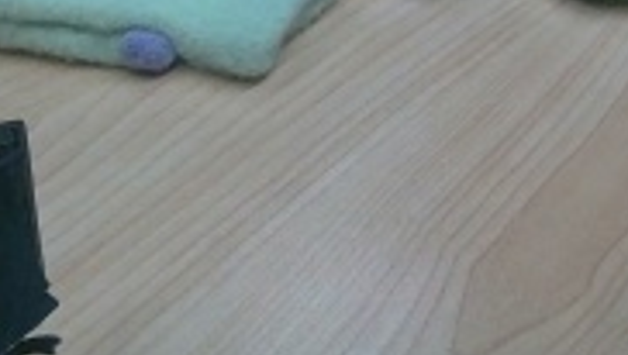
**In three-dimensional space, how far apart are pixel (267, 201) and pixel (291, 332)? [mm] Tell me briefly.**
Looks like 38 mm.

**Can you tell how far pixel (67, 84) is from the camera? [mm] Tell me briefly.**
Its depth is about 220 mm.

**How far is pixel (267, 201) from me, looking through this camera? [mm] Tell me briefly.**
Approximately 182 mm.

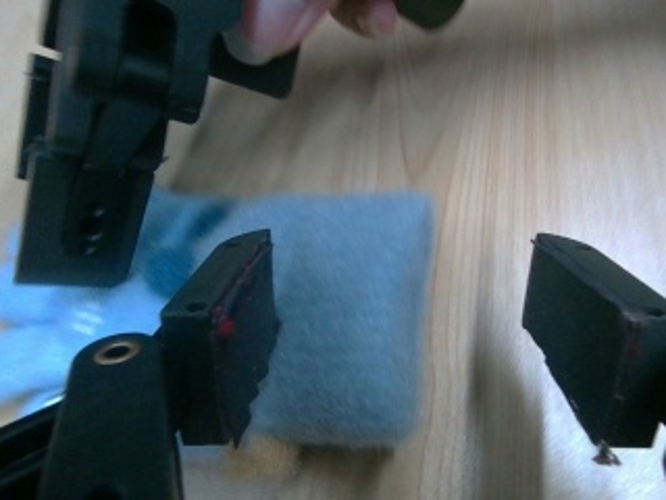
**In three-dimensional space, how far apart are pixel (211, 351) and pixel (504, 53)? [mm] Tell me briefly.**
Looks like 163 mm.

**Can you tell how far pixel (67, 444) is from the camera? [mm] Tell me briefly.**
Its depth is about 52 mm.

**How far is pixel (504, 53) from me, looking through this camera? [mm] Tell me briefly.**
Approximately 172 mm.

